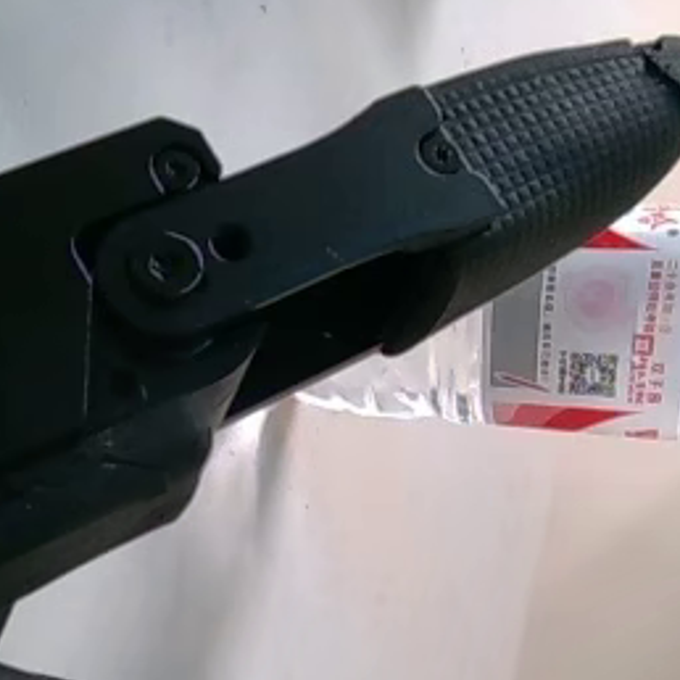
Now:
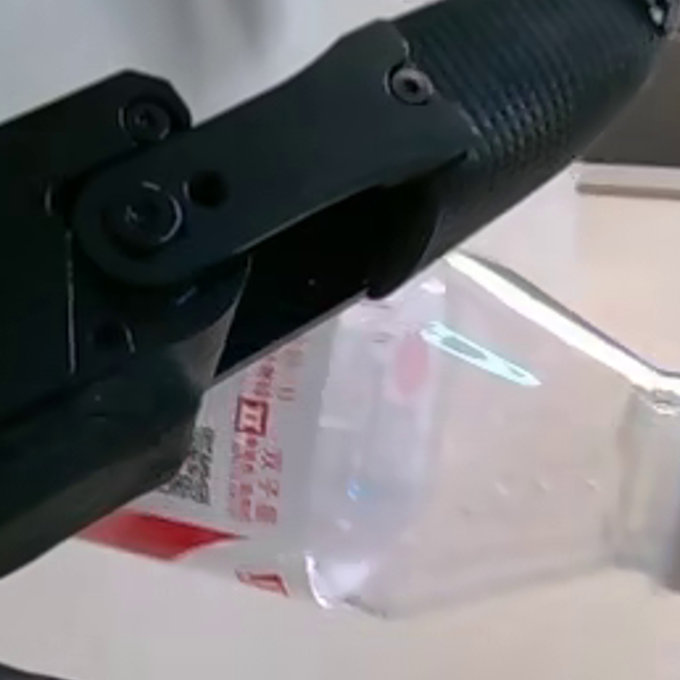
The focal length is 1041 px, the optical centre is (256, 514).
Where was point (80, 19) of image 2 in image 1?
[354, 36]
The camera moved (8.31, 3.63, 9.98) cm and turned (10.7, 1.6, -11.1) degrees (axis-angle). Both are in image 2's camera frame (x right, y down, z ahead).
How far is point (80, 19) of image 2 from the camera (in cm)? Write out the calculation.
Match in image 1: (354, 36)
Lens distortion: small
Without the rotation = (354, 36) rotated by (-10.7, -1.6, 11.1) degrees = (386, 278)
Parallax in x = 386 - 80 = 306 px
Pixels from centre = 386 - 256 = 130 px
Depth = (focal length × move right - pixels from centre × move ahead) / parallax = (1041 × 8.31 - 130 × 9.98) / 306 = (8650.71 - 1297.4) / 306 = 7353.31 / 306 = 24.0 cm
